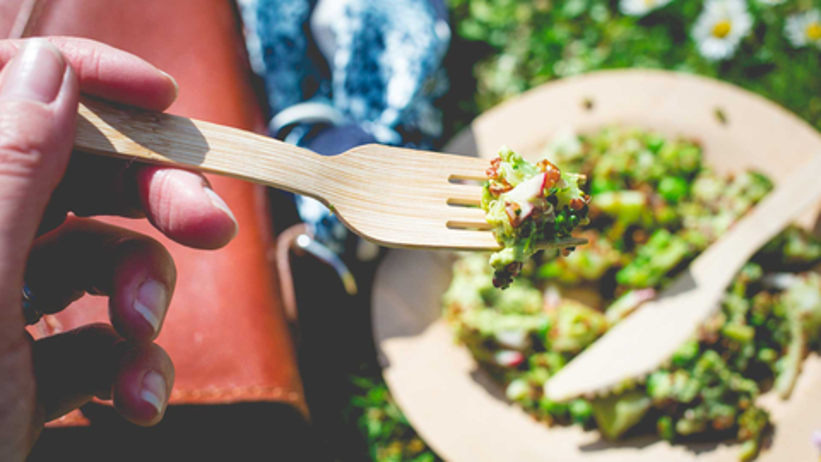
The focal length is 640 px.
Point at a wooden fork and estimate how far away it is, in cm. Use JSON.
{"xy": [336, 182], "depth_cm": 16.1}
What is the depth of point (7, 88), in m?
0.135
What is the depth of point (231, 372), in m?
0.211
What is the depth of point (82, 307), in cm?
20.3
